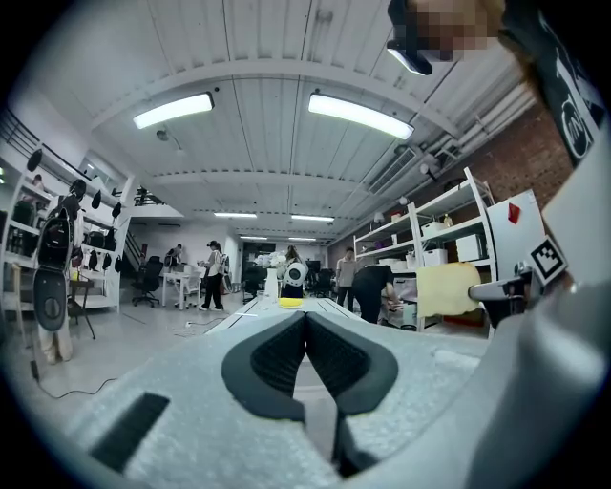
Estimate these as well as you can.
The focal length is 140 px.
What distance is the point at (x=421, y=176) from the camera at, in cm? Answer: It's 207.3 centimetres away.
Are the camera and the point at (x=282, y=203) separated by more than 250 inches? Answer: nope
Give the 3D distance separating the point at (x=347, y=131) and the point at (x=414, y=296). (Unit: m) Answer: I get 2.608 metres.
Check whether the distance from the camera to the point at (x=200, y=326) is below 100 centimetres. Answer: nope
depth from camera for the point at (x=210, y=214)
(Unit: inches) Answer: That's 169.6 inches.
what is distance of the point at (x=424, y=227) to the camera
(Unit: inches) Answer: It's about 66.8 inches away.
